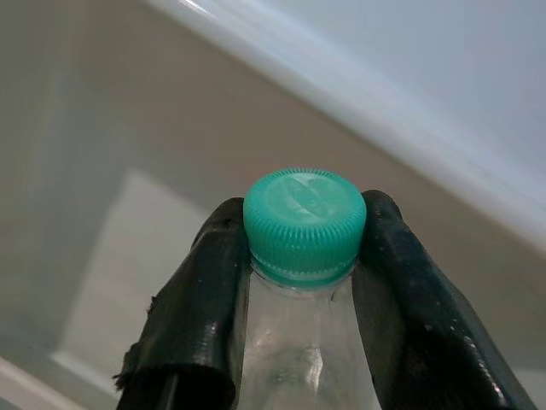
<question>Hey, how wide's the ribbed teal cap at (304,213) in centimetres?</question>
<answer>roughly 2.7 cm</answer>
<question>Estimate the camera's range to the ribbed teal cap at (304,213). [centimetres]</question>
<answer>roughly 7.7 cm</answer>
